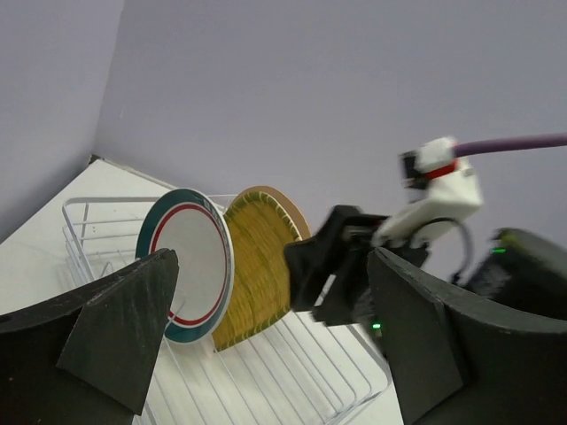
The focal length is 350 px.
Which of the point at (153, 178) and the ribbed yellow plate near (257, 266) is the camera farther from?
point at (153, 178)
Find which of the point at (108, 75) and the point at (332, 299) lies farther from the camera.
point at (108, 75)
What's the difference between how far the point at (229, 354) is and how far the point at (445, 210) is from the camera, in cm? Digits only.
28.1
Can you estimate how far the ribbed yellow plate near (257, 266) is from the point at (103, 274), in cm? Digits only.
23.4
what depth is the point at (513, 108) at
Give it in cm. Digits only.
69.0
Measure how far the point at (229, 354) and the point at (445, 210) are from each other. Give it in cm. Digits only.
39.1
